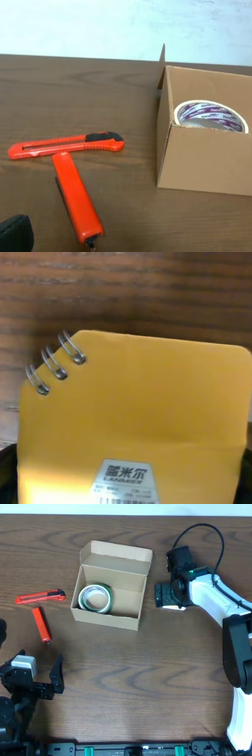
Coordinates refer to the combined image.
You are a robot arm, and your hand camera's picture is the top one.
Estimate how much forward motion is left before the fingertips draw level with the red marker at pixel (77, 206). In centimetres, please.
~11.3 cm
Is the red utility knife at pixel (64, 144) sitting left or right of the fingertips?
left
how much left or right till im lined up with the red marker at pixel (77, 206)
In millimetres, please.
65 mm to the left
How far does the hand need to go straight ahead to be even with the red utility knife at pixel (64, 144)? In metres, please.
~0.233 m
